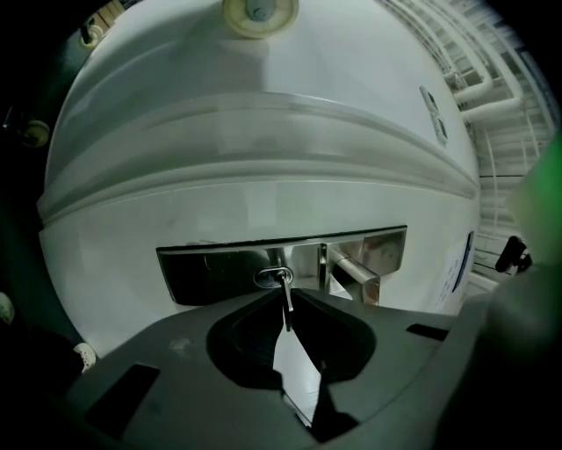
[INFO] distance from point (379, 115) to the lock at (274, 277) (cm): 27.8
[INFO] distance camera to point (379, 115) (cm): 14.7
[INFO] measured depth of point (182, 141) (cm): 10.5
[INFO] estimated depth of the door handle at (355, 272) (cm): 11.3
